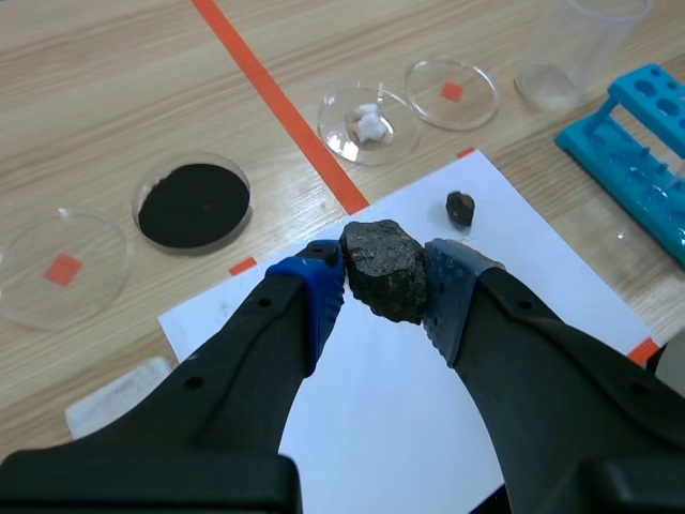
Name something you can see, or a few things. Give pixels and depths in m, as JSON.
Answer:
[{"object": "dark rock", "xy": [383, 262], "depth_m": 0.146}]

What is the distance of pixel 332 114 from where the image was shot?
379 millimetres

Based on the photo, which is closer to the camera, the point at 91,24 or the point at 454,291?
the point at 454,291

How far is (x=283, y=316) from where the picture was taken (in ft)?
0.338

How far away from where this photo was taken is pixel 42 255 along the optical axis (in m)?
0.300

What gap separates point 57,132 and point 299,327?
0.351 m

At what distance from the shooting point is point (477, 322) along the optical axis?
116 mm

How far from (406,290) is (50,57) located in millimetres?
431

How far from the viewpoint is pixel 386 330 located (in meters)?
0.295

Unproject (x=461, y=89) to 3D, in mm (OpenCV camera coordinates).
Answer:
(112, -171, 407)

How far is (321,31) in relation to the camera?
0.430 meters

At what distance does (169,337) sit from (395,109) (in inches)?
10.79

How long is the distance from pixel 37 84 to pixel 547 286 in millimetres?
466

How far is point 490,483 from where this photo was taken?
0.841 ft

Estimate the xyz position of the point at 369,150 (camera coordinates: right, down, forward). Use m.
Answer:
(0.020, -0.099, 0.364)

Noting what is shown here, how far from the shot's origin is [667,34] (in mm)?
472

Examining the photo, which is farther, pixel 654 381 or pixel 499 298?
pixel 499 298

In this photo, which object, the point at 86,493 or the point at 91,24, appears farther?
the point at 91,24
